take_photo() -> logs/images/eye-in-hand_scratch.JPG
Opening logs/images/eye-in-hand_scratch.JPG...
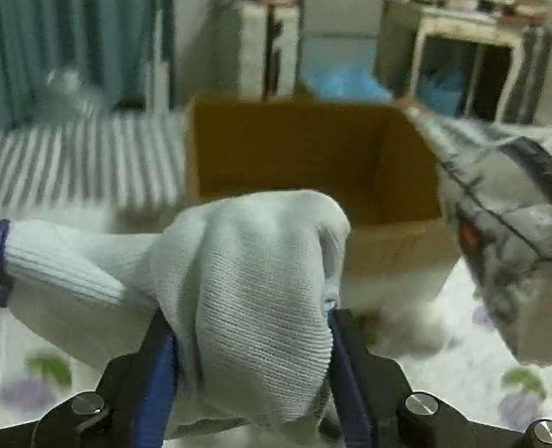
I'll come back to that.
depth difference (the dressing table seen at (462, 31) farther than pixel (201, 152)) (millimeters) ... 1521
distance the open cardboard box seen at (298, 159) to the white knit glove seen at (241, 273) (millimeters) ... 368
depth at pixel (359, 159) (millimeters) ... 478
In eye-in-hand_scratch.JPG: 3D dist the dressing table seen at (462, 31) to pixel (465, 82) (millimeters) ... 588
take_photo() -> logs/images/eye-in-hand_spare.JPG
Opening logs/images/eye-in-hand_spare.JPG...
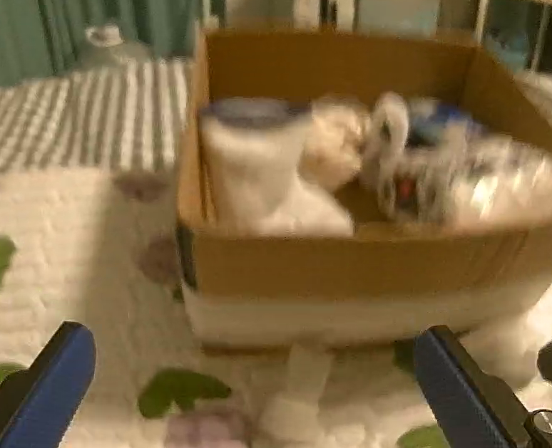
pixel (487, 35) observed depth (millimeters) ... 1890
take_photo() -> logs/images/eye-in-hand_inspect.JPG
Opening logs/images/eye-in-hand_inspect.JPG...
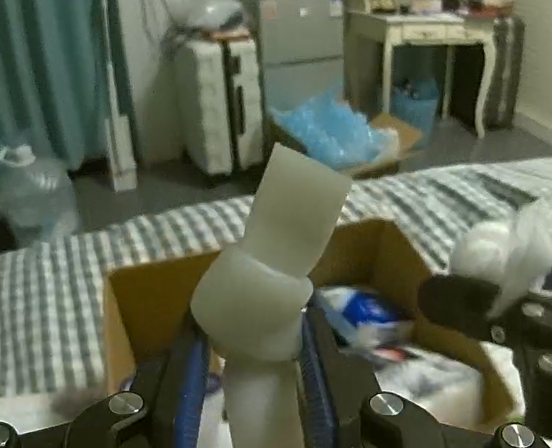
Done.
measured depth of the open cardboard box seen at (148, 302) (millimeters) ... 305
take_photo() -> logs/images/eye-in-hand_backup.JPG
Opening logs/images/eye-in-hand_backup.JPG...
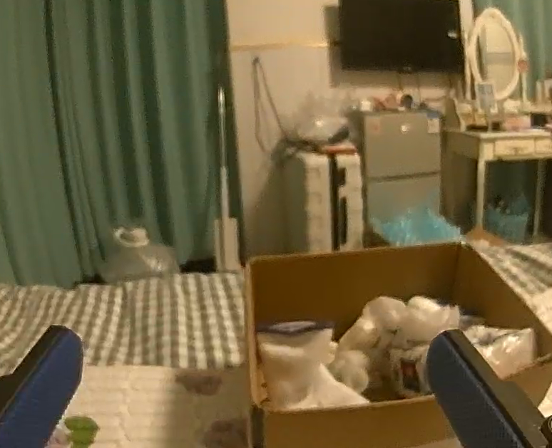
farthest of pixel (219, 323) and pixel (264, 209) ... pixel (264, 209)
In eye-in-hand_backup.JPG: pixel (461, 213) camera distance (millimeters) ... 2197
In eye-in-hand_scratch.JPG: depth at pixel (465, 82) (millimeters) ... 2481
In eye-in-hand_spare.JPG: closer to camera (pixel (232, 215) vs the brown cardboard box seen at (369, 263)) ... brown cardboard box seen at (369, 263)
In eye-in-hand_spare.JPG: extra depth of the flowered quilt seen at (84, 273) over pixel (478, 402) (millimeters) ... 187
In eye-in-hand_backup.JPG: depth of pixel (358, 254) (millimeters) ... 400
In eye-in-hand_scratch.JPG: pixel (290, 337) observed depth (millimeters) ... 97
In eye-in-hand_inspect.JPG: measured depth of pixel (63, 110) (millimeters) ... 1876
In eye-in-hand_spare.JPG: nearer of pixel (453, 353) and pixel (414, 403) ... pixel (453, 353)
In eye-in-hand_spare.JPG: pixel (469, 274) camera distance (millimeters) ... 189
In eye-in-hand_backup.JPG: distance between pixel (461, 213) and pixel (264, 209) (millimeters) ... 1052
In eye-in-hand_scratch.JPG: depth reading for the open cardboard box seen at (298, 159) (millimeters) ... 461
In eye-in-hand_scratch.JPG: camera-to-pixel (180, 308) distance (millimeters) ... 102
